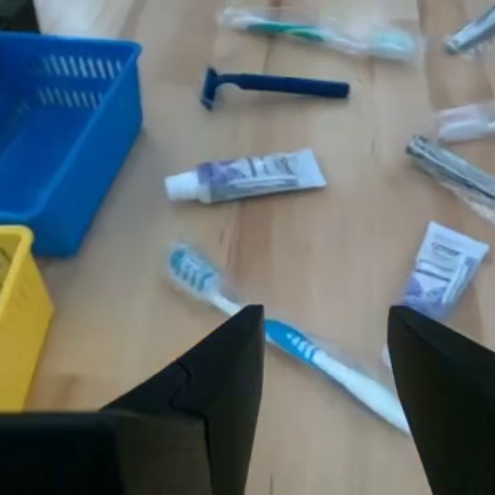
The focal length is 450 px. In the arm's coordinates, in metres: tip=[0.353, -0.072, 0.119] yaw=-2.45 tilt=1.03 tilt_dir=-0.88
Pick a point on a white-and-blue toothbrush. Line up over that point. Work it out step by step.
White-and-blue toothbrush: pixel (194, 274)
Spot straight below the gripper: (309, 458)
Offset right in the image ≈ -0.060 m
Offset up in the image ≈ 0.087 m
Image right, in the arm's axes = (cos(yaw), sin(yaw)) = (cos(-2.45), sin(-2.45)) = (-0.770, -0.638)
Image up, in the arm's axes = (-sin(yaw), cos(yaw)) = (0.638, -0.770)
Move = offset right * image right + offset up * image up = -0.060 * (-0.770, -0.638) + 0.087 * (0.638, -0.770) = (0.102, -0.029) m
New position = tip + move = (0.353, -0.072) + (0.102, -0.029) = (0.455, -0.101) m
Distance to move = sqrt(0.102^2 + (-0.029)^2) = 0.106 m
Lined up before moving (within 0.02 m)? 0.106 >= 0.02, so no
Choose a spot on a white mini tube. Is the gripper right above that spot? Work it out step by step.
White mini tube: pixel (259, 176)
Spot straight below the gripper: (309, 458)
Offset right in the image ≈ -0.029 m
Offset up in the image ≈ 0.160 m
Image right, in the arm's axes = (cos(yaw), sin(yaw)) = (cos(-2.45), sin(-2.45)) = (-0.770, -0.638)
Image up, in the arm's axes = (-sin(yaw), cos(yaw)) = (0.638, -0.770)
Move = offset right * image right + offset up * image up = -0.029 * (-0.770, -0.638) + 0.160 * (0.638, -0.770) = (0.124, -0.105) m
New position = tip + move = (0.353, -0.072) + (0.124, -0.105) = (0.477, -0.177) m
Distance to move = sqrt(0.124^2 + (-0.105)^2) = 0.162 m
Lined up (within 0.02 m)? 0.162 >= 0.02, so no
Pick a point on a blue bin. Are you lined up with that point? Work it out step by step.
Blue bin: pixel (4, 151)
Spot straight below the gripper: (309, 458)
Offset right in the image ≈ -0.210 m
Offset up in the image ≈ 0.196 m
Image right, in the arm's axes = (cos(yaw), sin(yaw)) = (cos(-2.45), sin(-2.45)) = (-0.770, -0.638)
Image up, in the arm's axes = (-sin(yaw), cos(yaw)) = (0.638, -0.770)
Move = offset right * image right + offset up * image up = -0.210 * (-0.770, -0.638) + 0.196 * (0.638, -0.770) = (0.287, -0.017) m
New position = tip + move = (0.353, -0.072) + (0.287, -0.017) = (0.640, -0.089) m
Distance to move = sqrt(0.287^2 + (-0.017)^2) = 0.288 m
Lined up (within 0.02 m)? 0.288 >= 0.02, so no
